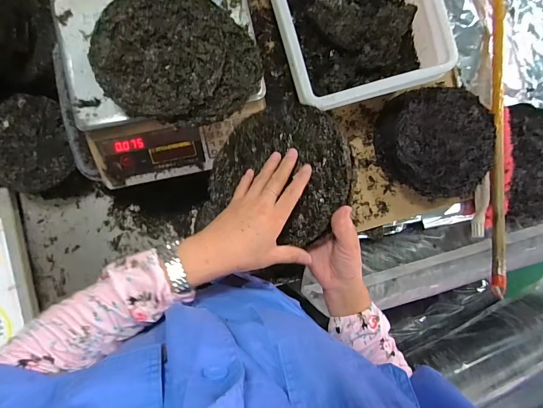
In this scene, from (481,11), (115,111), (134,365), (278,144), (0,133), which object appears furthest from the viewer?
(481,11)

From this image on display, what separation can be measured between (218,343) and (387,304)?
0.58m

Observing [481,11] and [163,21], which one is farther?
[481,11]

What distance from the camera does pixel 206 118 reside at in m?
0.51

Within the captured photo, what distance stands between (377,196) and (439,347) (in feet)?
2.10

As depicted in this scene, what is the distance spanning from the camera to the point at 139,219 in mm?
823

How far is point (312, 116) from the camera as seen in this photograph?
448 millimetres

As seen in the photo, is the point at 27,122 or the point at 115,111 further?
the point at 27,122

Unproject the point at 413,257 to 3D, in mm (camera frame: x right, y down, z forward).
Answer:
(313, 119, 762)

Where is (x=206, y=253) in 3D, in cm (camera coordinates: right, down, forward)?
(-6.9, 5.2, 35.3)

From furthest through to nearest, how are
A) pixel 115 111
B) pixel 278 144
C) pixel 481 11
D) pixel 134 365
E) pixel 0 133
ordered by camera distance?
1. pixel 481 11
2. pixel 0 133
3. pixel 115 111
4. pixel 278 144
5. pixel 134 365

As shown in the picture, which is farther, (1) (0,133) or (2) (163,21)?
(1) (0,133)

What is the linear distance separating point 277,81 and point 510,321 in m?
1.03

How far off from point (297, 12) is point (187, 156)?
353 mm

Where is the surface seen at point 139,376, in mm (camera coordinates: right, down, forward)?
(-100, 131, 250)

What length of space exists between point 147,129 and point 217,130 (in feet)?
0.41

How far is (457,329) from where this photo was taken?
1.11 metres

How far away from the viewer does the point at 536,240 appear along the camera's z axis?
808 mm

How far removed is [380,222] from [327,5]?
1.432ft

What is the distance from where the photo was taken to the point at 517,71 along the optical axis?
82.1 centimetres

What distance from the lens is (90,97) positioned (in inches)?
21.52

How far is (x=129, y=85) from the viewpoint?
48.2cm

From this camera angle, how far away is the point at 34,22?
0.70 m
